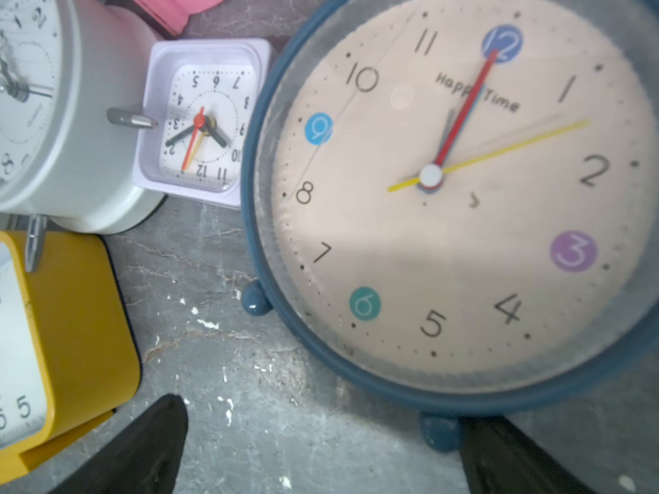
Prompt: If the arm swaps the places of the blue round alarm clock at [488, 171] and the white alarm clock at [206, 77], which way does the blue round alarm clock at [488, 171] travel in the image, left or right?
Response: left

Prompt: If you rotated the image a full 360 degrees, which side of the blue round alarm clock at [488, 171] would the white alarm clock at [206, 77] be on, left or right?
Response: left

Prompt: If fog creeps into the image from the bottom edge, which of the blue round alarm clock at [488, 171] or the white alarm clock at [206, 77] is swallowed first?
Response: the blue round alarm clock

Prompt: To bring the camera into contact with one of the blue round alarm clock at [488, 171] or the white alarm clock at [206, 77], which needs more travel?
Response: the white alarm clock

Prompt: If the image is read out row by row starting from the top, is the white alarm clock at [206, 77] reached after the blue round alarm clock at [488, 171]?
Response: no

